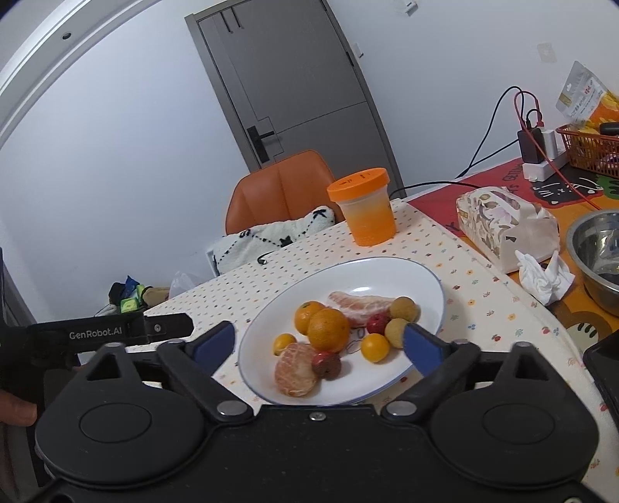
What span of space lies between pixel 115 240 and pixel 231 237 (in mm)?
1334

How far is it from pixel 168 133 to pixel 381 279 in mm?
1771

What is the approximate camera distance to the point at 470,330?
22.7 cm

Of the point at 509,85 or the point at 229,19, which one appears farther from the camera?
the point at 229,19

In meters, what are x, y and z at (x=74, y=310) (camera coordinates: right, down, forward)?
(-2.116, 0.473, 1.808)

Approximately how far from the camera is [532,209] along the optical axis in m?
0.243

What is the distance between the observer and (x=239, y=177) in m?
1.708

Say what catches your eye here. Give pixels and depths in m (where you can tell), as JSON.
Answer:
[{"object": "white plate", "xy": [426, 279], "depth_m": 0.267}, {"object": "red basket", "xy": [588, 149]}, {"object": "peeled pomelo segment", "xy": [362, 306], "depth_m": 0.287}, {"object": "red lychee", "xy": [327, 365], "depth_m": 0.236}, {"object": "peeled citrus", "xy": [296, 370], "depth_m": 0.242}, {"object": "steel bowl", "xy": [598, 252]}]

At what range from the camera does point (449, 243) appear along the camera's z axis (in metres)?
0.357

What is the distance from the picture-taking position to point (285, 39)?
4.663 ft

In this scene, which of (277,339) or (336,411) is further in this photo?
(277,339)

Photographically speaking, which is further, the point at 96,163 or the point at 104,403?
the point at 96,163

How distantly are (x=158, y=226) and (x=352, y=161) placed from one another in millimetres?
1352

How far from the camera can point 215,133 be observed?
1589 millimetres

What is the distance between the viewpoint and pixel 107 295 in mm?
1820

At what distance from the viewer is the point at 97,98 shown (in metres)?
1.328

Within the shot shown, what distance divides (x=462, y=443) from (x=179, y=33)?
84.25 inches

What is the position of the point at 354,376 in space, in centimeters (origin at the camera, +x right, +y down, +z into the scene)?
(3.1, 10.5, 23.5)
